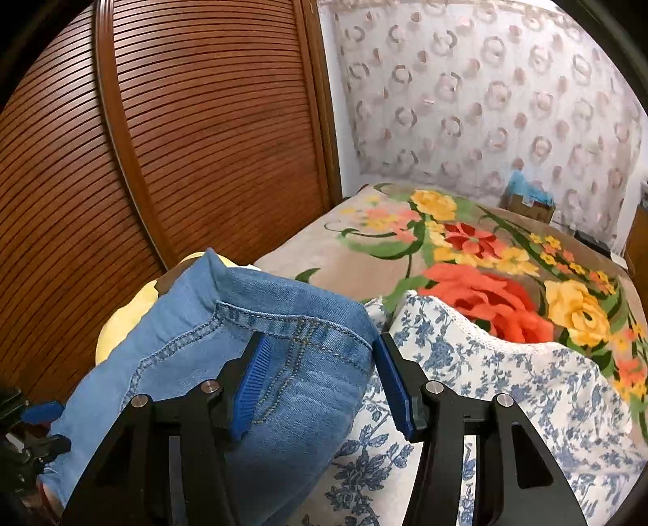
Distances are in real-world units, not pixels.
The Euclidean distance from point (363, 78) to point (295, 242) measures 1.457 metres.
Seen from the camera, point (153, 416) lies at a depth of 0.062 metres.
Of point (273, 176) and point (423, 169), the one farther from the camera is point (423, 169).
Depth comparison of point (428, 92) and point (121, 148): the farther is point (428, 92).
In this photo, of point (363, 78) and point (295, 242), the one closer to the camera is point (295, 242).
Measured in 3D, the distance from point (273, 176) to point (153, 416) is 0.844 metres.
